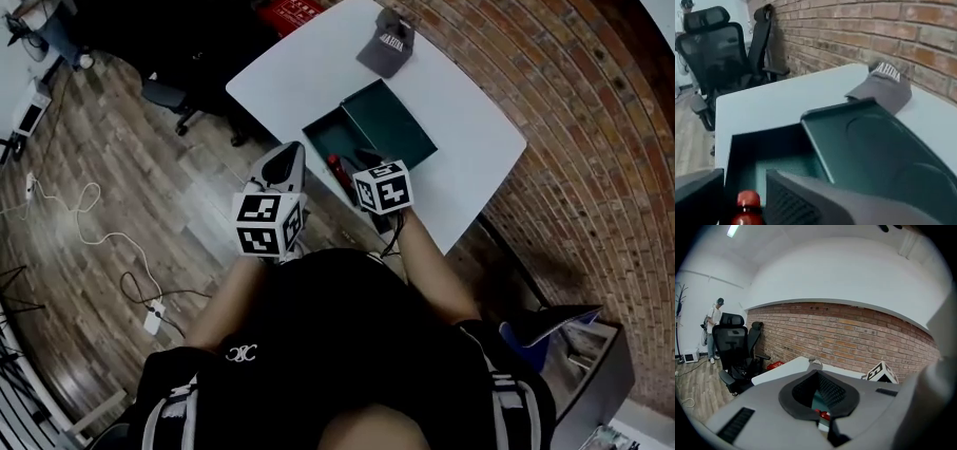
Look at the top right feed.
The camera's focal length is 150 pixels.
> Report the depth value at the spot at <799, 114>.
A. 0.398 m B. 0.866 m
A
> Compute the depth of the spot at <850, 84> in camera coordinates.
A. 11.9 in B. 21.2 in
B
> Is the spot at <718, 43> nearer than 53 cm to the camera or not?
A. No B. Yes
A
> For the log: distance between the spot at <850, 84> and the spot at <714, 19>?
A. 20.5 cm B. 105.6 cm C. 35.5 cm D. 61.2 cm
B
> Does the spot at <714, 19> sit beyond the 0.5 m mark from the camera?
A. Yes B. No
A
